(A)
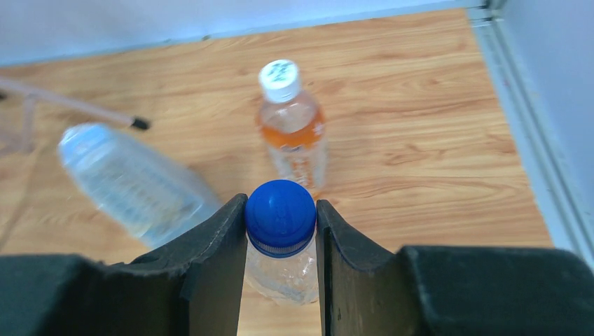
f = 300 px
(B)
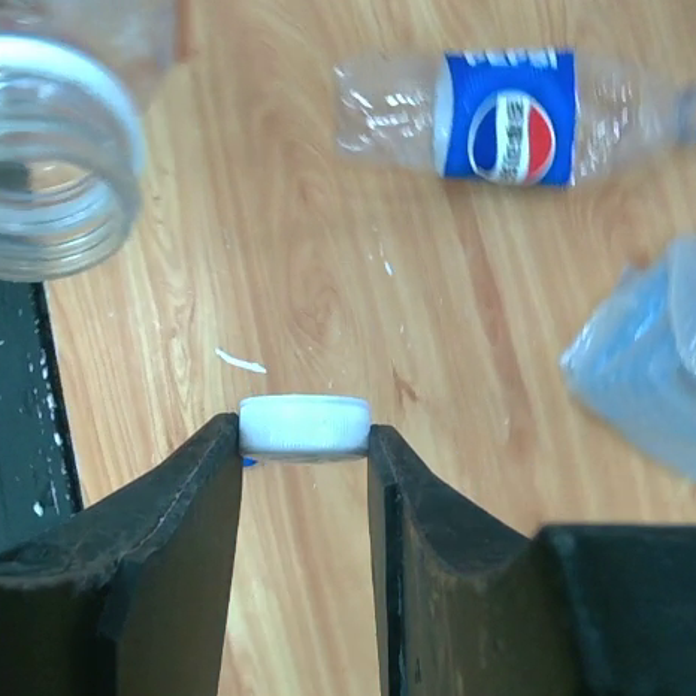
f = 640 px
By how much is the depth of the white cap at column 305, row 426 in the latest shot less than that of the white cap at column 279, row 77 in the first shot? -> 10 cm
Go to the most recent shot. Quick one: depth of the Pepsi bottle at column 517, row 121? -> 36 cm
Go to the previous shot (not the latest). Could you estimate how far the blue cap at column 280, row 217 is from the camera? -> 12 cm
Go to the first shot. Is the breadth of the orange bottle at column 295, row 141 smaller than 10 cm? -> yes
